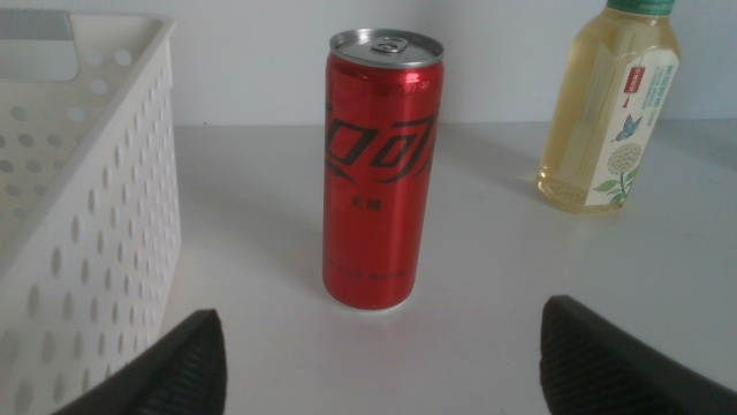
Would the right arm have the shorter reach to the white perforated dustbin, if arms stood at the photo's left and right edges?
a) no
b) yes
a)
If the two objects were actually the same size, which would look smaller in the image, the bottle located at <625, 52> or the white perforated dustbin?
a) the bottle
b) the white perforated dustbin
a)
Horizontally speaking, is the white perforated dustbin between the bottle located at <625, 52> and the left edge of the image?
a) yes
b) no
a)
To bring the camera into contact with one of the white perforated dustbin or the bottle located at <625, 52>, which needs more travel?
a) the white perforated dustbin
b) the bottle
b)
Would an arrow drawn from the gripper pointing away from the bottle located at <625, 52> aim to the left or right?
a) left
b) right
a)
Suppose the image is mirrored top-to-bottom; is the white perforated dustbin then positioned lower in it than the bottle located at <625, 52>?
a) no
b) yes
a)
